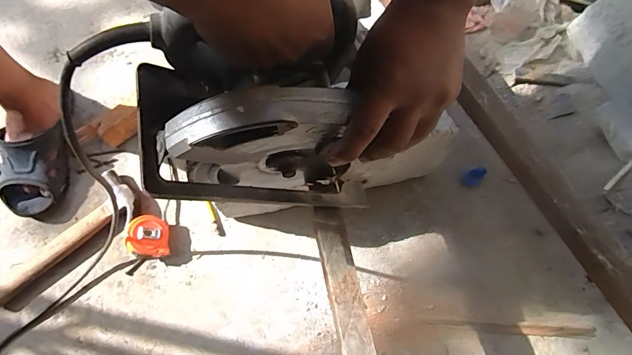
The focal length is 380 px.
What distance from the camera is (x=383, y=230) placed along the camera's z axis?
2.304 ft

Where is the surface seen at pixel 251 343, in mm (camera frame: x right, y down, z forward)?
(-108, 278, 632)

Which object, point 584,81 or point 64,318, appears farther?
point 584,81

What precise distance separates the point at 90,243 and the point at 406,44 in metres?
0.639

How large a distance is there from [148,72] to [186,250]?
0.399 meters

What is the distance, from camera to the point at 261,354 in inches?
24.67

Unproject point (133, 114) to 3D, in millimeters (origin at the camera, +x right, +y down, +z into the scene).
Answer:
(-341, -117, 705)

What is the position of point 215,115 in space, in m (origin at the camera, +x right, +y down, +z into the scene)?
(-0.077, -0.047, 0.289)

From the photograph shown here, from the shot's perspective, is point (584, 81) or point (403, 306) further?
point (584, 81)

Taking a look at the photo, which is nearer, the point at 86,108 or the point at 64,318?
the point at 64,318

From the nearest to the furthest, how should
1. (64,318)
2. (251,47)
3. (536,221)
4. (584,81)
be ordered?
1. (251,47)
2. (64,318)
3. (536,221)
4. (584,81)

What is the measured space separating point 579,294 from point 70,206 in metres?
0.926

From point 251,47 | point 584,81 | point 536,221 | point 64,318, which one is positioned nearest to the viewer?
point 251,47

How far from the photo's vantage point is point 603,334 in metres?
0.659

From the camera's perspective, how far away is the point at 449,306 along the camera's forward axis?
0.660 metres

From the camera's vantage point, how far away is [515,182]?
72.3 centimetres

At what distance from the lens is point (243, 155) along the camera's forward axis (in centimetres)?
32.8

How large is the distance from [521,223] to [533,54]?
13.93 inches

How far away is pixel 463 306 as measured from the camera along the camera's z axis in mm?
660

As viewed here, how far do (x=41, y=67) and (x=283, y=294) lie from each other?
0.699m

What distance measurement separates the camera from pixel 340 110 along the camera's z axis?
0.999ft

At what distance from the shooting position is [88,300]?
0.643m

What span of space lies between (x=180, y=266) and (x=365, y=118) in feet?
1.664
